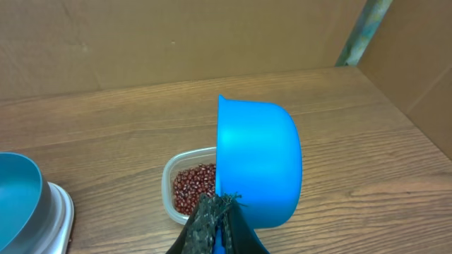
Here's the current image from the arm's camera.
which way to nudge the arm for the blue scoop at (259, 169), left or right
Right.

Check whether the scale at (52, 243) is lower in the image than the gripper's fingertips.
Yes.

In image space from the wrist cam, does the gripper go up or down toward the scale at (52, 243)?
Down.

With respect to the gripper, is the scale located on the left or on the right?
Left.

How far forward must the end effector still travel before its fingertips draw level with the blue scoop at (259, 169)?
12 mm.

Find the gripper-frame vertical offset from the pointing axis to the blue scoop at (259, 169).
Up 11 mm.

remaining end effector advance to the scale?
149 mm.

